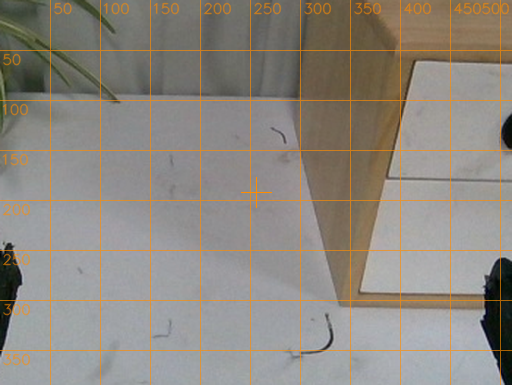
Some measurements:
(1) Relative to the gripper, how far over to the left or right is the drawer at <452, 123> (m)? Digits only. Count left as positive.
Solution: -0.147
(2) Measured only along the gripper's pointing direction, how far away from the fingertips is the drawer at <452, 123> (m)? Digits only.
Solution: 0.223
